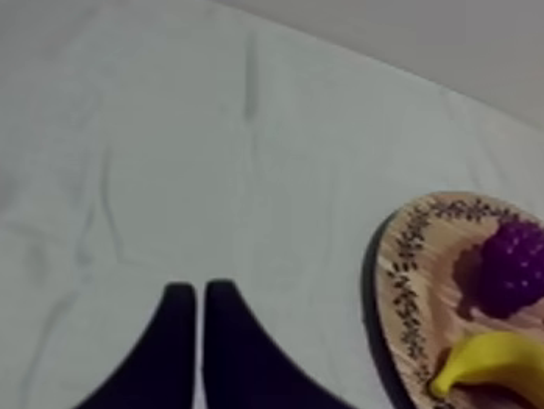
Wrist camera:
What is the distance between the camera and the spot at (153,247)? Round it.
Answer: about 38 cm
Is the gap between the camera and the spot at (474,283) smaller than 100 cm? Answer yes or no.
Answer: yes
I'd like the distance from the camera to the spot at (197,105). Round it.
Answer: about 50 cm
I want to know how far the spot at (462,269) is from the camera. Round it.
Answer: about 46 cm
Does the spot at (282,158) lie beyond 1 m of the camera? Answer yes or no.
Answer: no
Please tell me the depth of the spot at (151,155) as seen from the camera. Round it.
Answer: about 44 cm
